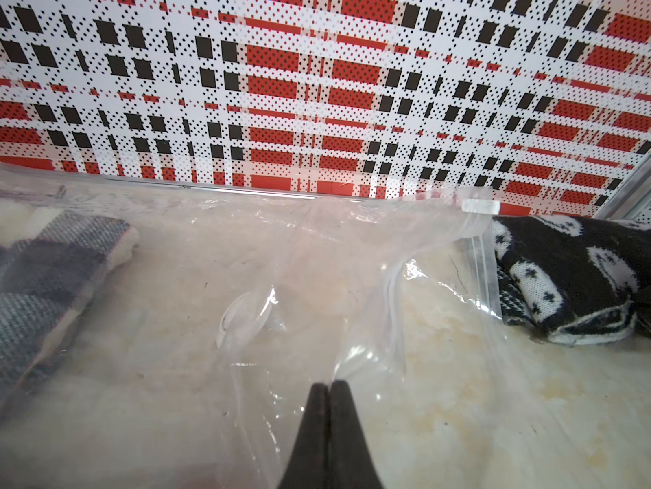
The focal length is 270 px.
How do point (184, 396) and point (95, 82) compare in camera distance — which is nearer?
point (184, 396)

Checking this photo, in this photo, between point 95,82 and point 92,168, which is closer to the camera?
point 95,82

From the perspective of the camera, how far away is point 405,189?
52.0cm

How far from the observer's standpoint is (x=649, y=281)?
0.33 metres

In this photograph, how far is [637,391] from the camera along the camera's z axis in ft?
0.94

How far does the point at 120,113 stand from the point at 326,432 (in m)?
0.49

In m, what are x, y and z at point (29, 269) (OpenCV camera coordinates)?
(-0.233, 0.019, 0.216)

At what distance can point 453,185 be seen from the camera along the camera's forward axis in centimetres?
52.2

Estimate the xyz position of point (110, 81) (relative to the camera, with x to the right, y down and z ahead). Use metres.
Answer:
(-0.286, -0.203, 0.364)

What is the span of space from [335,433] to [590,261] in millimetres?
407

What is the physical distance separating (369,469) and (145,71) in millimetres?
468

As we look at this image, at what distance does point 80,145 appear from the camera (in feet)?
1.36

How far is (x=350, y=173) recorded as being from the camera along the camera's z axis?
0.49m

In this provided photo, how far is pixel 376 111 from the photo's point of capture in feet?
1.39

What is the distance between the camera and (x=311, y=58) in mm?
369

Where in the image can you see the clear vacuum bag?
[312, 255]

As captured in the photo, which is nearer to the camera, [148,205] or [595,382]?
[595,382]

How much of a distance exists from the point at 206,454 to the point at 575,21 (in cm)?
61.3
